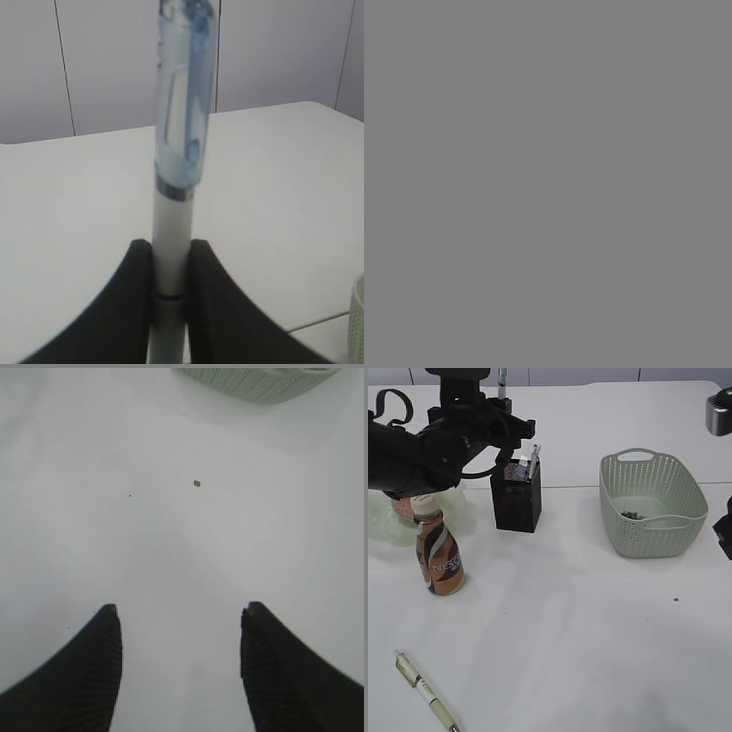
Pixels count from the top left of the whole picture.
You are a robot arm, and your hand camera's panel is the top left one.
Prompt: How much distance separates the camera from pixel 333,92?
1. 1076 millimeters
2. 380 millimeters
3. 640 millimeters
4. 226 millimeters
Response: 1. 1076 millimeters

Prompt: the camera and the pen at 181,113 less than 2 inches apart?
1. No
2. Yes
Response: 1. No

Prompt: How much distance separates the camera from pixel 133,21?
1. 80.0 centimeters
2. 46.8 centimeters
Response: 1. 80.0 centimeters

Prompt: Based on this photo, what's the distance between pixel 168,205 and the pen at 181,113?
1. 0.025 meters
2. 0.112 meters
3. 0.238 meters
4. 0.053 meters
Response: 1. 0.025 meters

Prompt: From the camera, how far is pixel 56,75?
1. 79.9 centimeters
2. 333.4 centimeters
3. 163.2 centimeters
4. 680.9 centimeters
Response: 1. 79.9 centimeters

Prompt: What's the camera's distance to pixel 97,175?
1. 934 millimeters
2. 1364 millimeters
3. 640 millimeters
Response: 3. 640 millimeters

